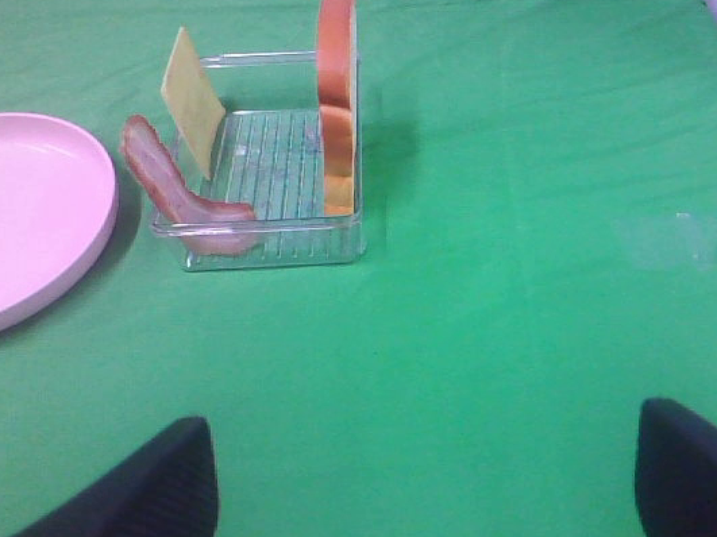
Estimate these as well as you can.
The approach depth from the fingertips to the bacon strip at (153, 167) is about 326 millimeters.
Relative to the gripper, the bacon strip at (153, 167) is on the left.
